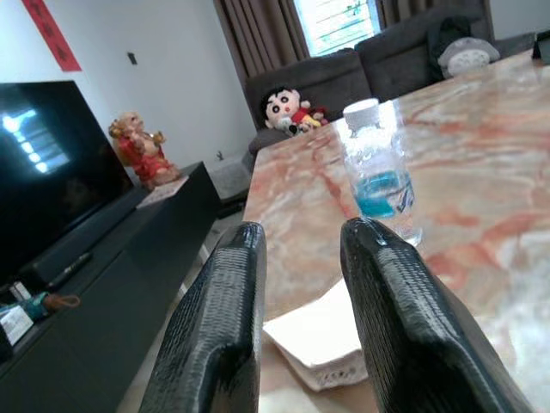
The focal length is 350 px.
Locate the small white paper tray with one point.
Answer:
(322, 345)

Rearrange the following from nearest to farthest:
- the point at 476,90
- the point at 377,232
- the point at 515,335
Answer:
the point at 377,232 → the point at 515,335 → the point at 476,90

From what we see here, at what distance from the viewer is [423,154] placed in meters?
0.501

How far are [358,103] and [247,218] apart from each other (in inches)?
11.41

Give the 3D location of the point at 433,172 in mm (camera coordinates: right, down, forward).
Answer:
(201, -40, 439)

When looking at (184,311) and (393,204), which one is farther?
(393,204)

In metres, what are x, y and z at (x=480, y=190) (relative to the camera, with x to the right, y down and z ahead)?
(0.216, -0.014, 0.362)

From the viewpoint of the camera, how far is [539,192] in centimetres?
32.4

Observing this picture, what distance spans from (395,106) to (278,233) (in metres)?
0.544

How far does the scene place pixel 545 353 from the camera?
7.51 inches

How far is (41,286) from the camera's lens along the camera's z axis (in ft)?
3.208

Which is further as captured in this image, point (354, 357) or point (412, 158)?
point (412, 158)

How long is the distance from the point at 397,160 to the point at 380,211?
4.5cm

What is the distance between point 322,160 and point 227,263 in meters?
0.606

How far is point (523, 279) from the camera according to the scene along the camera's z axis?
242 mm

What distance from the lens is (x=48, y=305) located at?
0.835m

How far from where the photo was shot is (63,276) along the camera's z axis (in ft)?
3.240

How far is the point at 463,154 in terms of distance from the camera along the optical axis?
452 millimetres
